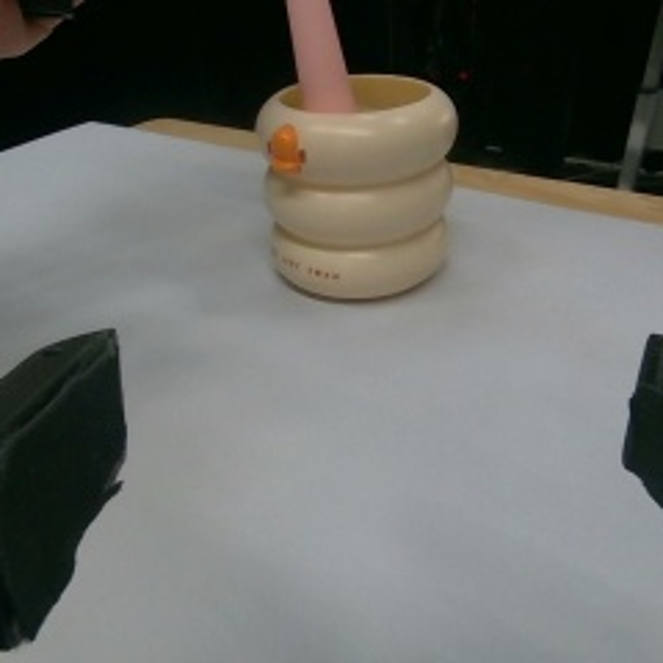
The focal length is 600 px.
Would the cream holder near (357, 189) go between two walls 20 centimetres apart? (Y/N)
Y.
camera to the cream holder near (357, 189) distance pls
29.1 centimetres.
